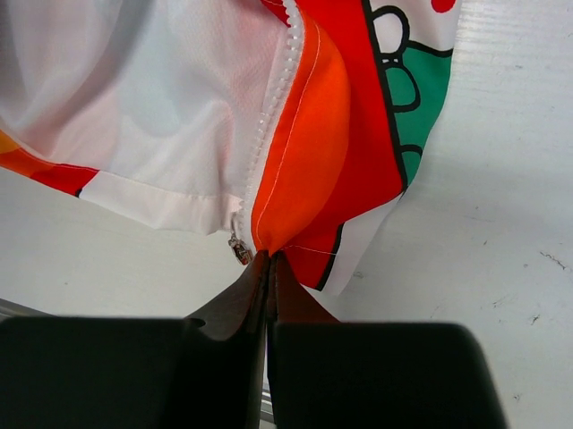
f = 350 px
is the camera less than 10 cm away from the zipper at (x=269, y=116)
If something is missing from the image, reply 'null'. nope
